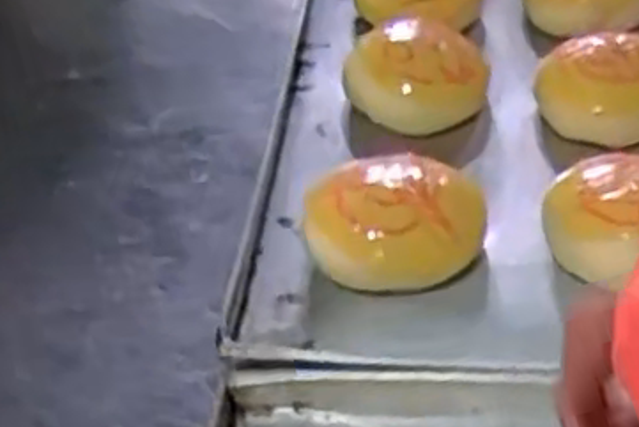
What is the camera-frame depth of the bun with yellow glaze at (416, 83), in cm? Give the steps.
Edge pixels: (343, 76), (490, 76)
Real span across the view ≈ 10.0 cm
Span in the image = 490 - 343 = 147 px
Focal length ≈ 1090 px
Distance = focal length · real span / span in the image = 1090 · 10.0 / 147 = 74.1 cm
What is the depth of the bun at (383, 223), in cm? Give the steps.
Edge pixels: (301, 223), (487, 223)
Real span across the view ≈ 10.7 cm
Span in the image = 487 - 301 = 186 px
Distance = focal length · real span / span in the image = 1090 · 10.7 / 186 = 62.7 cm
